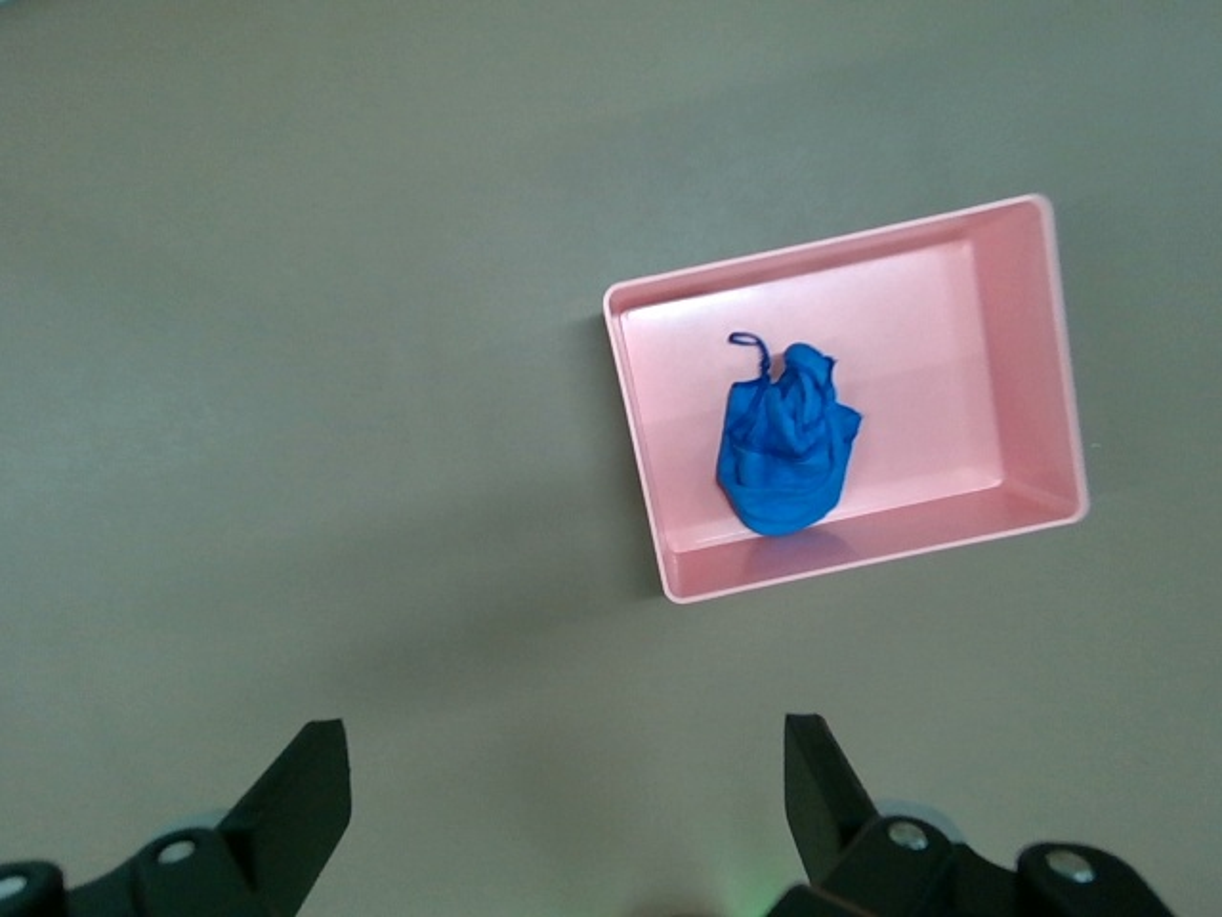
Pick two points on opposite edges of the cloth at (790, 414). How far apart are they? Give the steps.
Actual size: about 16.4 cm
Opposite edges: (780, 533), (797, 343)
Size in pixels = sqrt((797 - 780)^2 + (533 - 343)^2) = 191 px
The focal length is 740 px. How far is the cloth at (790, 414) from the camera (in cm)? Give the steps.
Distance from the camera = focal length * actual size / size in pixels = 740 * 16.4 / 191 = 63.5 cm
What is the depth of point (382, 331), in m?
0.62
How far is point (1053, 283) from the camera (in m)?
0.53
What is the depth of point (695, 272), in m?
0.54
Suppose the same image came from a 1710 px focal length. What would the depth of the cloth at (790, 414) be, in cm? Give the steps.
Distance from the camera = focal length * actual size / size in pixels = 1710 * 16.4 / 191 = 146.8 cm
